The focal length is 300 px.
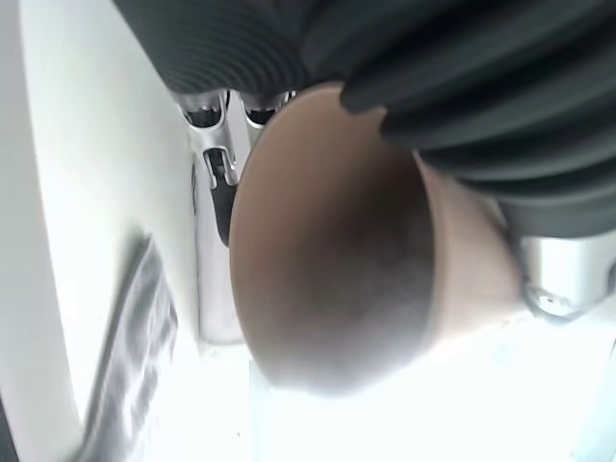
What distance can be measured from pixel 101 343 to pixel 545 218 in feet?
0.88

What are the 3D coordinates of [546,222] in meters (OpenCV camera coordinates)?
(0.054, -0.006, 0.068)

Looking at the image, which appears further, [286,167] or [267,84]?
[286,167]

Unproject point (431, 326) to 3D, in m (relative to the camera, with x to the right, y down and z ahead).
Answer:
(0.030, 0.020, 0.076)

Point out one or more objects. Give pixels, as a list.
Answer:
- tan cylindrical cup (337, 260)

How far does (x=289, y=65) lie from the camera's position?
75mm

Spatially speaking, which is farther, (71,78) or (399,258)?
(71,78)

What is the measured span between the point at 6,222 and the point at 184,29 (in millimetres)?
167

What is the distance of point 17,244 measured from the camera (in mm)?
163

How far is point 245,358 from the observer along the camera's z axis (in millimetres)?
872

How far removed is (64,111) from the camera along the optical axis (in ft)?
0.55

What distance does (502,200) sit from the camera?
0.220 feet

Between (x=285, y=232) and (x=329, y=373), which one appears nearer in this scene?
(x=329, y=373)

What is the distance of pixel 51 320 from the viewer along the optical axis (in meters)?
0.18

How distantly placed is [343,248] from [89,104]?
0.20 meters

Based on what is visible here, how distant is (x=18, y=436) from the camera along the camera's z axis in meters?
0.18

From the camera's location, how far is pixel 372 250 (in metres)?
0.14

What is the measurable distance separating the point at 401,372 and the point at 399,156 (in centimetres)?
8.3
